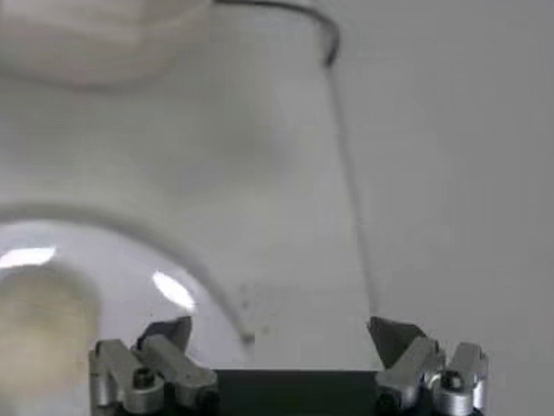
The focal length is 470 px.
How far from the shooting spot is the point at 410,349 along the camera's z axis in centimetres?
17.5

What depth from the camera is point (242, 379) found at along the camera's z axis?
0.159m

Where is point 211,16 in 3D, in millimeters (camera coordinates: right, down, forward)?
(-64, -185, 451)

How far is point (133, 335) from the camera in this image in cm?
34.6

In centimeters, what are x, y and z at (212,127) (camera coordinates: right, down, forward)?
(-5.9, -7.3, 42.2)

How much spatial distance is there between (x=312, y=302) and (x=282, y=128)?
168 mm

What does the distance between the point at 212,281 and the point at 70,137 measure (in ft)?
0.530

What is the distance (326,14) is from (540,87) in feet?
0.784

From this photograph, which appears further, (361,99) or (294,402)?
(361,99)

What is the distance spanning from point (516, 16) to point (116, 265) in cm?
38.8

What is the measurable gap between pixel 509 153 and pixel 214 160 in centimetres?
25.3

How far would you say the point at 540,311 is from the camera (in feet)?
1.212

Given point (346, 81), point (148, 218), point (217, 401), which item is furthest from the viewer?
point (346, 81)

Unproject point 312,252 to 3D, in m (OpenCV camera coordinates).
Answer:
(0.033, 0.042, 0.436)

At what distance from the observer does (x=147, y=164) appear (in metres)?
0.385

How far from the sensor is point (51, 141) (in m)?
0.356

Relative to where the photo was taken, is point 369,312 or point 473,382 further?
point 369,312

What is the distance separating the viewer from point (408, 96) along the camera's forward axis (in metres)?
0.516

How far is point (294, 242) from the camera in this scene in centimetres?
43.0

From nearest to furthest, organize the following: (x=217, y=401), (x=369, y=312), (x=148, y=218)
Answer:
(x=217, y=401) < (x=148, y=218) < (x=369, y=312)

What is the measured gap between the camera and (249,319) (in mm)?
390

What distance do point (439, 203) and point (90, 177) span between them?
325 mm

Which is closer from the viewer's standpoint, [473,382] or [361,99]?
[473,382]
